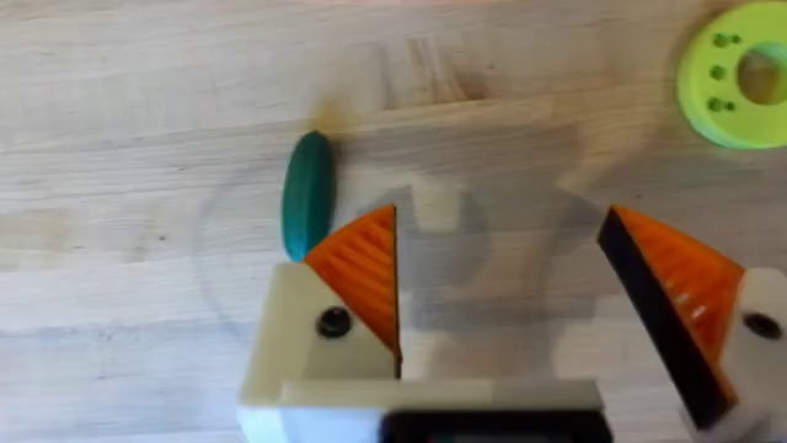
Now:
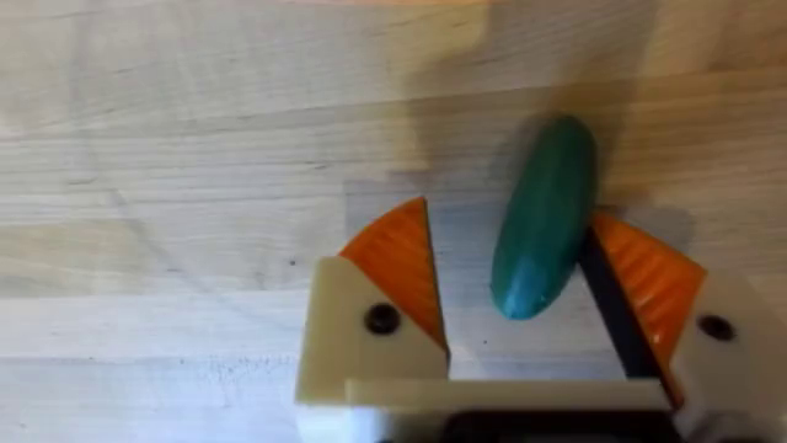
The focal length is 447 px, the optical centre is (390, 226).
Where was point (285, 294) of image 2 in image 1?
[157, 264]
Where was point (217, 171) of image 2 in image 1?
[117, 174]
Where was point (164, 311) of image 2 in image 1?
[65, 284]
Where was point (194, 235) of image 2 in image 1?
[97, 220]
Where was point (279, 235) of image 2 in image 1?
[154, 218]
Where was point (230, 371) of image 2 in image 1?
[108, 335]
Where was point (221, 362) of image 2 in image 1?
[102, 327]
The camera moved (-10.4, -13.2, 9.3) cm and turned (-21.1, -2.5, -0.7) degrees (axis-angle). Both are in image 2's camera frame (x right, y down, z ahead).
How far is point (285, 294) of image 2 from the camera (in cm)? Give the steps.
In image 1: (157, 264)
Lens distortion: small
Without the rotation = (157, 264) rotated by (21.1, 2.5, 0.7) degrees = (174, 94)
Disparity in y = 94 - 294 = -200 px
Pixels from centre = 94 - 226 = -132 px
Depth = (focal length × move down - pixels from centre × move ahead) / disparity = (447 × (-13.2) - (-132) × 9.3) / (-200) = (-5900.4 - (-1227.6)) / (-200) = -4672.8 / (-200) = 23.4 cm
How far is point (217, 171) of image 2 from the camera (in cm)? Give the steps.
In image 1: (117, 174)
Lens distortion: small
Without the rotation = (117, 174) rotated by (21.1, 2.5, 0.7) degrees = (114, -9)
Disparity in y = -9 - 171 = -180 px
Pixels from centre = -9 - 226 = -235 px
Depth = (focal length × move down - pixels from centre × move ahead) / disparity = (447 × (-13.2) - (-235) × 9.3) / (-180) = (-5900.4 - (-2185.5)) / (-180) = -3714.9 / (-180) = 20.6 cm
